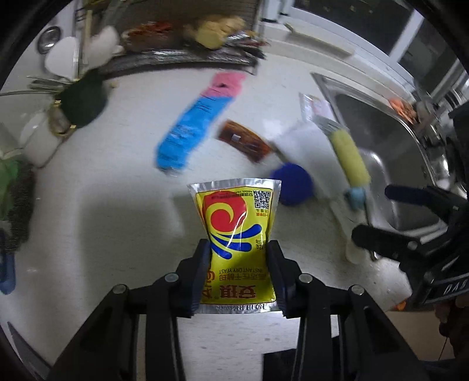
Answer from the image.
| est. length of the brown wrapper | 6.6 centimeters |
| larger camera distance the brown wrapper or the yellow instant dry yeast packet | the brown wrapper |
